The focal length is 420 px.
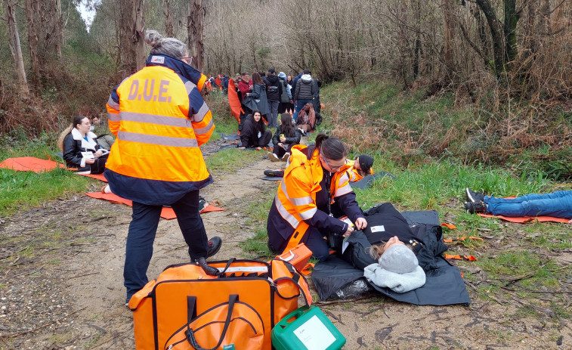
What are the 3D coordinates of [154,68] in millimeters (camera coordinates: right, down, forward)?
(-875, -709, 2764)

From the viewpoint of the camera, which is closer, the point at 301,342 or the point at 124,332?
the point at 301,342

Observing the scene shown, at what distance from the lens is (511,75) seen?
805 cm

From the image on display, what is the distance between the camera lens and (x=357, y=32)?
17.3 m

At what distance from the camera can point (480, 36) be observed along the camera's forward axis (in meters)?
9.05

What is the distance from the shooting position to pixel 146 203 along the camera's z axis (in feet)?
9.00

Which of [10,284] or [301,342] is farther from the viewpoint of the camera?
[10,284]

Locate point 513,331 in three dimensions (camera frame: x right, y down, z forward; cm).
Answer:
(143, 99, 262)

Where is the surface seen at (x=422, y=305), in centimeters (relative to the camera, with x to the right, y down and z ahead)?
(97, 93, 297)

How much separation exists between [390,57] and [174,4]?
1072 cm

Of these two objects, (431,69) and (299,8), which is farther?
(299,8)

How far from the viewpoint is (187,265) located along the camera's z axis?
2527 mm

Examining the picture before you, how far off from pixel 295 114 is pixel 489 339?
1085cm

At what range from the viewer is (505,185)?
5309 mm

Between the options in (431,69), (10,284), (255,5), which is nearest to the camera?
(10,284)

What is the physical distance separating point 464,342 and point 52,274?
3194 millimetres

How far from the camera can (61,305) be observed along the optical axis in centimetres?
304

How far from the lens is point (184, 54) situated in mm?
2971

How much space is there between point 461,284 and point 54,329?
2.88 meters

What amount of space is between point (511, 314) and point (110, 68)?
14.1 metres

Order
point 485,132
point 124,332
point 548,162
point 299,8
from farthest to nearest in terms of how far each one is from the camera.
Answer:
point 299,8 → point 485,132 → point 548,162 → point 124,332

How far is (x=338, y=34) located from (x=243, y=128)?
10648 mm

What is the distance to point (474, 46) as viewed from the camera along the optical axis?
883 centimetres
